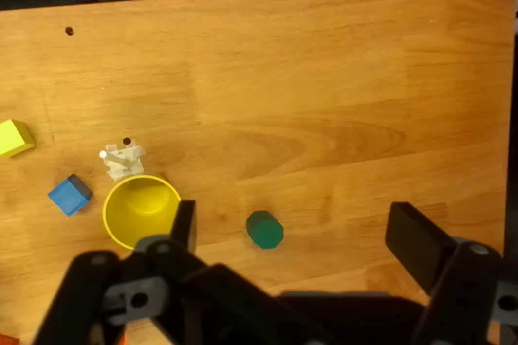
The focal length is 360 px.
**Estimate the dark green many-sided block at (265, 233)'s real width, not how big it looks in the image.
[1] 5.2 centimetres
[2] 3.5 centimetres**
1

**Q: distance between the dark green many-sided block at (265, 233) and the bright yellow block at (6, 138)?
[1] 62.3 centimetres
[2] 30.1 centimetres
[3] 43.3 centimetres
[4] 89.7 centimetres**
2

**Say the depth of the blue block at (70, 195).
[1] 81.9 centimetres
[2] 118.6 centimetres
[3] 56.6 centimetres
[4] 39.1 centimetres**
4

